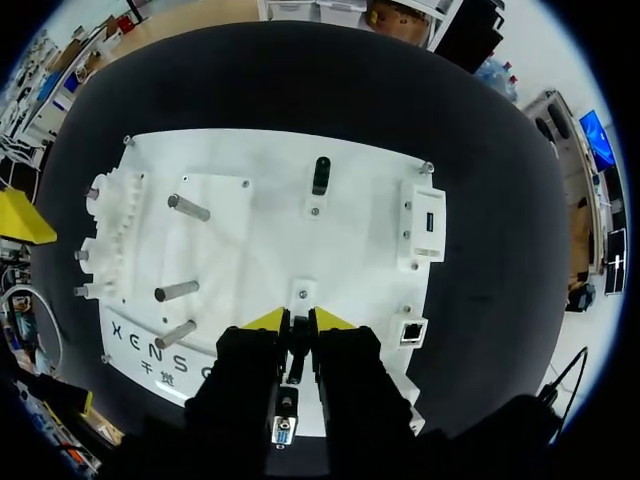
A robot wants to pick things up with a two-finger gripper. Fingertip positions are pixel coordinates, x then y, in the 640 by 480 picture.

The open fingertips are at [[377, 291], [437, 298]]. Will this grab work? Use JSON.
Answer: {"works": false, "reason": "misses"}

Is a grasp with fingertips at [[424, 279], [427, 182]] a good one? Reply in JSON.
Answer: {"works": true}

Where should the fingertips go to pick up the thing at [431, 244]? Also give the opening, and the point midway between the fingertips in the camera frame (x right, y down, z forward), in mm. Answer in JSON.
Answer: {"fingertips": [[382, 232], [447, 216]], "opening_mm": 60, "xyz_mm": [78, -8, 137]}

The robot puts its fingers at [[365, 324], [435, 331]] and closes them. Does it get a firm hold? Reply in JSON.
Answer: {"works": true}

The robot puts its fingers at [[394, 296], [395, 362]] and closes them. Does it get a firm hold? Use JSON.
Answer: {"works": true}

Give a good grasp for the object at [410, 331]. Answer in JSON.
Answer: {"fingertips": [[376, 333], [427, 328]]}

